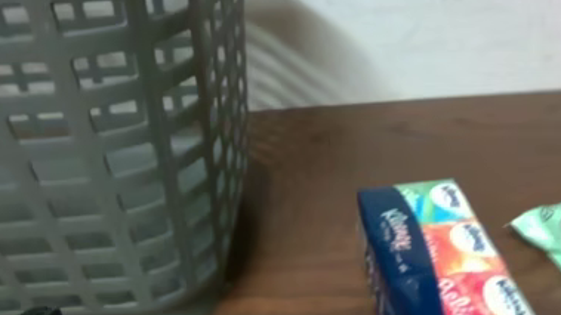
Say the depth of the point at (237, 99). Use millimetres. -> Roughly 364 millimetres.
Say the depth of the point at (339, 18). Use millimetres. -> Roughly 572 millimetres.
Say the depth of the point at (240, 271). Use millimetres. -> Roughly 364 millimetres.
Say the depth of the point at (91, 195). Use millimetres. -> Roughly 235 millimetres.
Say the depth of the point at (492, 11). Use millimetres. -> Roughly 554 millimetres.
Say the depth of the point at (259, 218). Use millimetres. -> Roughly 422 millimetres.
